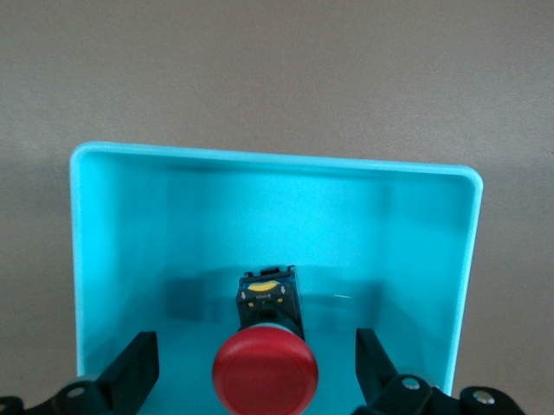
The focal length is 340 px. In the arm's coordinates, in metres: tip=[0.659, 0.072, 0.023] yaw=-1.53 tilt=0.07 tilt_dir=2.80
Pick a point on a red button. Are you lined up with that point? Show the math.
Red button: at (266, 374)
Spot straight below the gripper: (258, 337)
Offset right in the image ≈ 0.007 m
Offset up in the image ≈ 0.013 m, after correcting for the viewing angle (in raw pixels, the point is below the landing spot)
Image right, in the arm's axes = (cos(yaw), sin(yaw)) = (cos(-1.53), sin(-1.53)) = (0.041, -0.999)
Image up, in the arm's axes = (-sin(yaw), cos(yaw)) = (0.999, 0.041)
Move = offset right × image right + offset up × image up = 0.007 × (0.041, -0.999) + 0.013 × (0.999, 0.041) = (0.013, -0.006) m
Target = tip + move = (0.659, 0.072) + (0.013, -0.006) = (0.672, 0.066) m
Distance to move = √(0.013² + (-0.006)²) = 0.014 m
Lined up (within 0.02 m)? 0.014 < 0.02, so yes
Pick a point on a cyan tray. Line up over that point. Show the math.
Cyan tray: at (260, 208)
Spot straight below the gripper: (258, 337)
Offset right in the image ≈ 0.000 m
Offset up in the image ≈ 0.060 m
Image right, in the arm's axes = (cos(yaw), sin(yaw)) = (cos(-1.53), sin(-1.53)) = (0.041, -0.999)
Image up, in the arm's axes = (-sin(yaw), cos(yaw)) = (0.999, 0.041)
Move = offset right × image right + offset up × image up = 0.000 × (0.041, -0.999) + 0.060 × (0.999, 0.041) = (0.060, 0.002) m
Target = tip + move = (0.659, 0.072) + (0.060, 0.002) = (0.719, 0.074) m
Distance to move = √(0.060² + 0.002²) = 0.060 m
Lined up already (within 0.02 m)? 0.060 ≥ 0.02, so no
